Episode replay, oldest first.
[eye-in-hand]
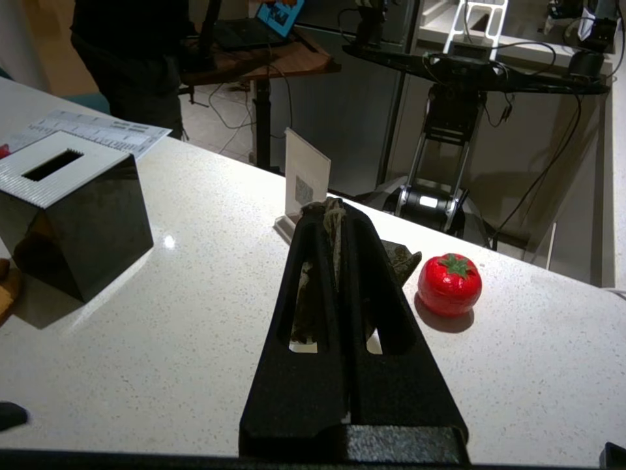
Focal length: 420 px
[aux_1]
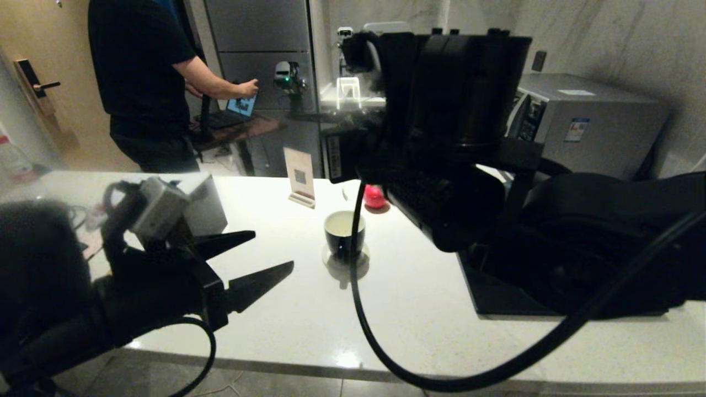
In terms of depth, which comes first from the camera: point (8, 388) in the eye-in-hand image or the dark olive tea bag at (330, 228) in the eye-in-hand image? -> the dark olive tea bag at (330, 228) in the eye-in-hand image
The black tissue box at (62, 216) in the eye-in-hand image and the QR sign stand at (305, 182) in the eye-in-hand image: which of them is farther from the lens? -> the QR sign stand
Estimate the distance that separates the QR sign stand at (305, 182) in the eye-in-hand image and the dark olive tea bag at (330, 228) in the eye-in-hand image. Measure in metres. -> 0.48 meters
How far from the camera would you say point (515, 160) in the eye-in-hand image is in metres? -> 1.68 meters
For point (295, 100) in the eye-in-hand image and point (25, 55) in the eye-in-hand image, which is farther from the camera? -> point (25, 55) in the eye-in-hand image
